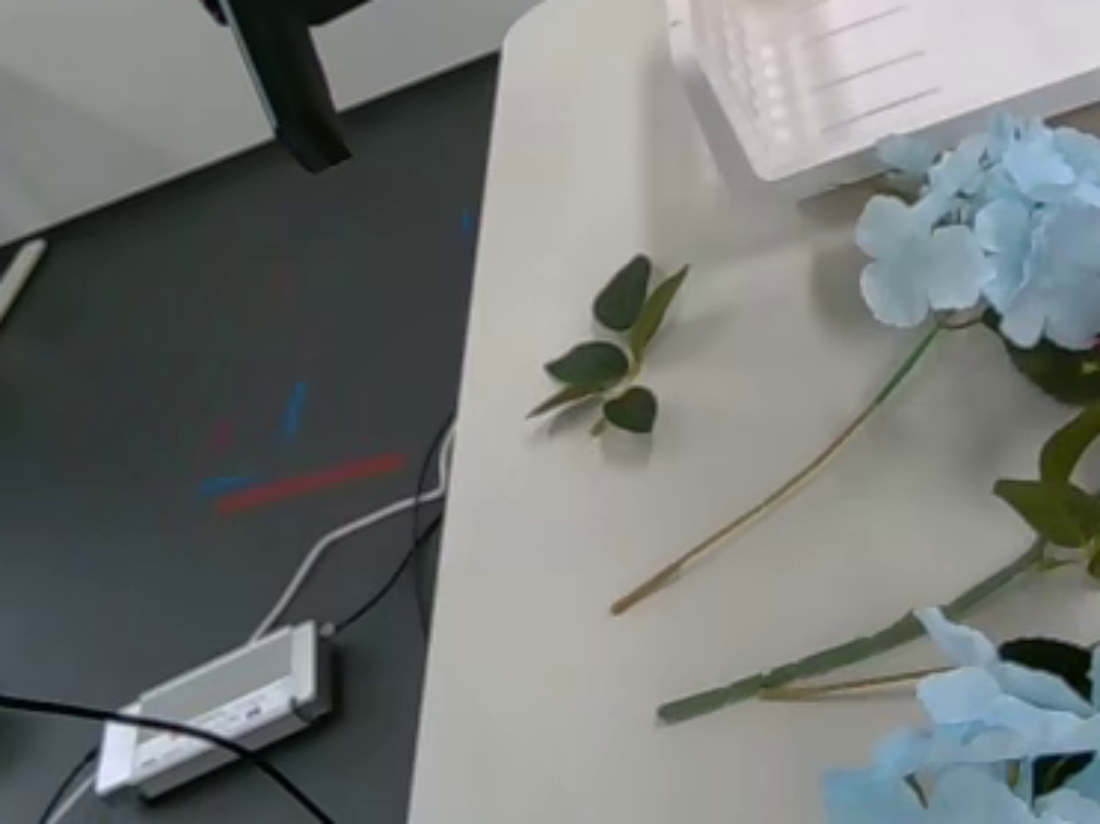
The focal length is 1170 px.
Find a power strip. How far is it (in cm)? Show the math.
Pixel: (223, 706)
Endpoints: (95, 774), (330, 660)
Size in pixels = sqrt((330 - 95)**2 + (774 - 660)**2) = 261 px
Actual size ~ 35.1 cm
Depth = focal length * actual size / size in pixels = 1170 * 35.1 / 261 = 157.3 cm
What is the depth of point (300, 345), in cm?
223.1
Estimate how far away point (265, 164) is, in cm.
287.1
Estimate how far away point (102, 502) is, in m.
2.142
